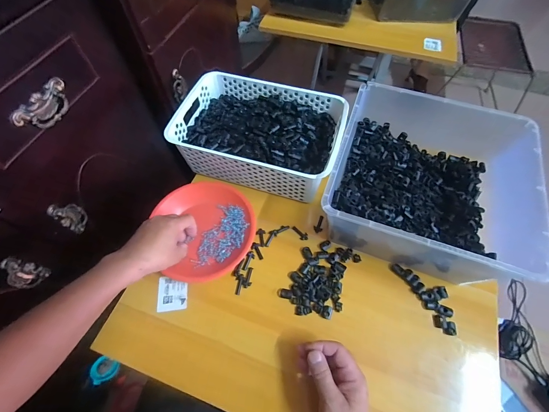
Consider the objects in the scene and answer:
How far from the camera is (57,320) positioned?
324mm

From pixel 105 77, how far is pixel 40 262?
35.2 centimetres

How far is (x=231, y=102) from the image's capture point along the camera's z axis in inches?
22.91

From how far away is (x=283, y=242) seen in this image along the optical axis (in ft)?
1.667

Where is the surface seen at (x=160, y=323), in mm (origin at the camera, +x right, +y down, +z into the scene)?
(-184, 189, 439)

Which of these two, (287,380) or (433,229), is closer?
(287,380)

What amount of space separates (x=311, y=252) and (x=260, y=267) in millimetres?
96

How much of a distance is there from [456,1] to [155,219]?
107.3 centimetres

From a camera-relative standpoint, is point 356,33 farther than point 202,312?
Yes

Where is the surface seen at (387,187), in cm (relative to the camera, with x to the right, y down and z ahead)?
(22.3, -3.7, 53.6)

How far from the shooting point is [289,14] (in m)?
0.918

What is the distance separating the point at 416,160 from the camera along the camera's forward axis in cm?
57.0

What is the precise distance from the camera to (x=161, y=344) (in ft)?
1.390

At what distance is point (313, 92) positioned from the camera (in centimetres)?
55.5

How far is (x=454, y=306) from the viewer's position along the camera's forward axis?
1.584 ft

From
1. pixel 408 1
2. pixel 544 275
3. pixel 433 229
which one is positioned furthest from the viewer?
pixel 408 1

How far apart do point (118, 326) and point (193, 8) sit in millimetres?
647

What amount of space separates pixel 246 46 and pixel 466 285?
165.4 cm

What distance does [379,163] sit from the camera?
0.556m

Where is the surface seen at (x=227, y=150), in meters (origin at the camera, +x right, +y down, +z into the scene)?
(-0.092, -0.108, 0.527)

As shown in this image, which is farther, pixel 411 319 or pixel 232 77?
pixel 232 77

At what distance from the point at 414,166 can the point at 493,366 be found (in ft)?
1.186

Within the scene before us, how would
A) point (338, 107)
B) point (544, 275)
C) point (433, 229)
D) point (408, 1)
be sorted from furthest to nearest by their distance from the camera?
point (408, 1) → point (338, 107) → point (433, 229) → point (544, 275)
